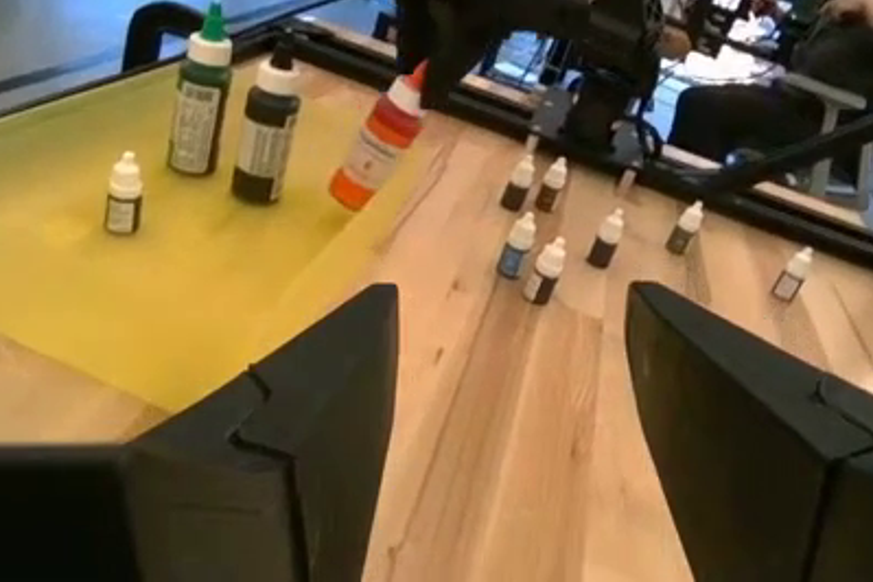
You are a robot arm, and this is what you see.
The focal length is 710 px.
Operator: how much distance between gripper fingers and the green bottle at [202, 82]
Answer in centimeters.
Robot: 41.1 cm in a straight line.
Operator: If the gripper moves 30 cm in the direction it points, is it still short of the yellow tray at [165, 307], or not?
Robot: No
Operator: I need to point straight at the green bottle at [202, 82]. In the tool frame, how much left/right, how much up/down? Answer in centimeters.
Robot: It's 17.8 cm left and 3.4 cm down in the gripper's frame.
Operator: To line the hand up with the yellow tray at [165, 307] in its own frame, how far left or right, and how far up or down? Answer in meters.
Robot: To line the gripper up with the yellow tray at [165, 307] in its own frame, it should move 0.129 m left and 0.087 m down.
